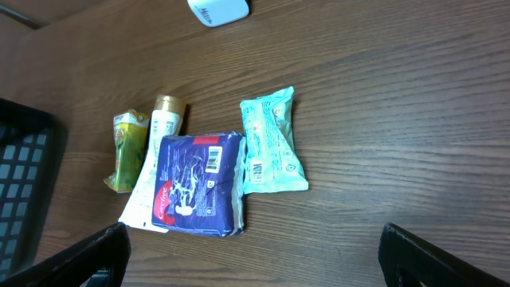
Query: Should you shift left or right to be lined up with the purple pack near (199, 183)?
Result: I'd say left.
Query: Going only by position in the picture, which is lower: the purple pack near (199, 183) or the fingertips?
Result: The fingertips are lower in the picture.
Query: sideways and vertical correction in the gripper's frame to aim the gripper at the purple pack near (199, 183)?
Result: Shift 2.6 in left and 4.2 in down.
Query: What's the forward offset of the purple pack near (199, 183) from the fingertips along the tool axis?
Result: 7.8 in or so.
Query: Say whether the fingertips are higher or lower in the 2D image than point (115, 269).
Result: The fingertips are higher in the 2D image.
